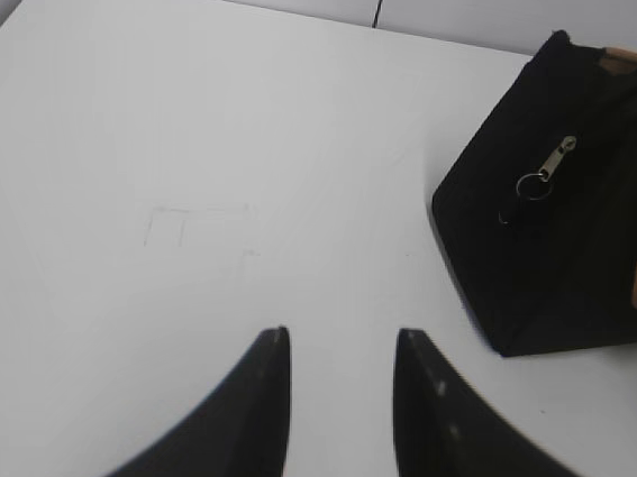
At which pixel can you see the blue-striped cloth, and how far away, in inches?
I don't see any blue-striped cloth in this image.

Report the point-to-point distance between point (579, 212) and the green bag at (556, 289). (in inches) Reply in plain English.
I don't see the green bag anywhere in the frame.

In this image, is the bag at (569, 249) over 7.4 inches away from the camera? Reply YES or NO.
YES

